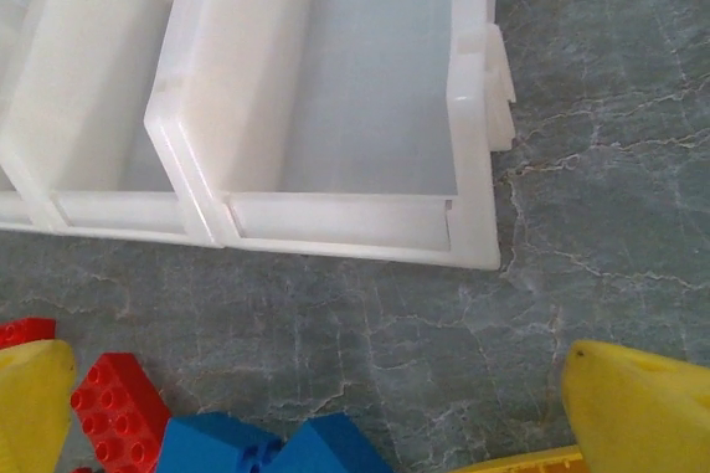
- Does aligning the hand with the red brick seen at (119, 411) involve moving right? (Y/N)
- N
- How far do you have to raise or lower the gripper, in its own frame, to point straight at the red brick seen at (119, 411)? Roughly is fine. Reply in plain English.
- It's 128 mm down.
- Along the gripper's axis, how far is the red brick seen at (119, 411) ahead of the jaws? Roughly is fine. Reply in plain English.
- 91 mm along the approach axis.
